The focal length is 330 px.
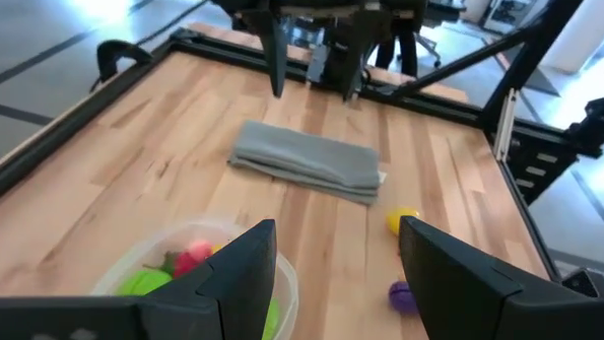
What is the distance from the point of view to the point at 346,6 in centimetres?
28.7

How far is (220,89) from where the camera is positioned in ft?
2.168

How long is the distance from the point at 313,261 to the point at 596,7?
15.972 ft

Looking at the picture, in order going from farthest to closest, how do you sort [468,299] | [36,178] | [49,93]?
[49,93]
[36,178]
[468,299]

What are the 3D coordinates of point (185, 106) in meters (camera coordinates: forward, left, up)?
(0.597, 0.211, 0.116)

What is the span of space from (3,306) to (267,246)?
0.189 feet

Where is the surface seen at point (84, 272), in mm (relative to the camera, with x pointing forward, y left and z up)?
(343, 228, -108)

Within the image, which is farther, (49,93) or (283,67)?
(49,93)

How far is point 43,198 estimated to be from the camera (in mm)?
398

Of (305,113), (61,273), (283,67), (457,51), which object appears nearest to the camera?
(283,67)

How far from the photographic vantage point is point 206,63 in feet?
2.391

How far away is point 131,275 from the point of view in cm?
31.5

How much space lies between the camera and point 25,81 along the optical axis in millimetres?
2002

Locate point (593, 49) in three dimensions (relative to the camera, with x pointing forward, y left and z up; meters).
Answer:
(3.762, -3.384, 1.405)

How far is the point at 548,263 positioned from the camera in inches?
18.90

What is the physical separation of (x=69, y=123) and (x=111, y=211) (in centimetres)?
18.1

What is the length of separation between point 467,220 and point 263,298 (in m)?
0.513

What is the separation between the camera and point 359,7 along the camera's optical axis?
280 mm

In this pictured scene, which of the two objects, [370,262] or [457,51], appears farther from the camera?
[457,51]

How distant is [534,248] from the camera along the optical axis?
500mm

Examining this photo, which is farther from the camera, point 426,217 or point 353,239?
point 426,217

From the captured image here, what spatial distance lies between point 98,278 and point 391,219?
35.7 centimetres

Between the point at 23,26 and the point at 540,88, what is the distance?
4.714m
